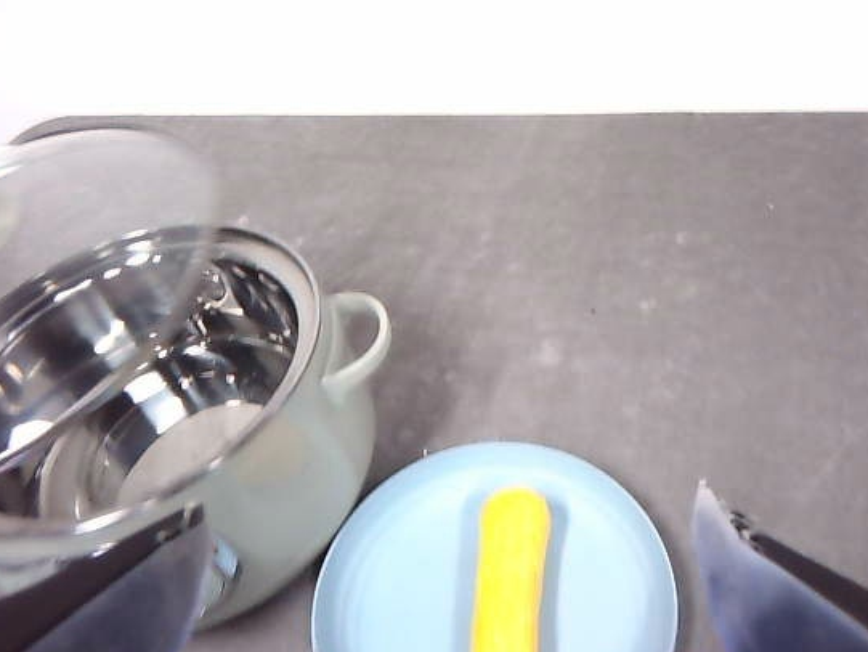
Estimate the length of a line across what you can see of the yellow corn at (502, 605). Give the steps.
True span ~ 3.3 cm
Edge pixels: (475, 603), (538, 608)
Apparent span = sqrt((538 - 475)**2 + (608 - 603)**2) = 63 px
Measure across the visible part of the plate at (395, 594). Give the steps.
True span ~ 19.8 cm
Edge pixels: (315, 602), (676, 609)
Apparent span = sqrt((676 - 315)**2 + (609 - 602)**2) = 361 px
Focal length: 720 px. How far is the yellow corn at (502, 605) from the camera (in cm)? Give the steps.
Distance = focal length * true span / apparent span = 720 * 3.3 / 63 = 37.7 cm
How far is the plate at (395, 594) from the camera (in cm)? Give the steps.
Distance = focal length * true span / apparent span = 720 * 19.8 / 361 = 39.5 cm
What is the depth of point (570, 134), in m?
0.732
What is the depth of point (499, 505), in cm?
41.7
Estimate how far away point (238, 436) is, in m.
0.354
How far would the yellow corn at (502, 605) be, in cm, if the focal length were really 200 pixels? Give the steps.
Distance = focal length * true span / apparent span = 200 * 3.3 / 63 = 10.5 cm
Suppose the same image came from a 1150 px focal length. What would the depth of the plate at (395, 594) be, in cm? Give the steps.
Distance = focal length * true span / apparent span = 1150 * 19.8 / 361 = 63.1 cm
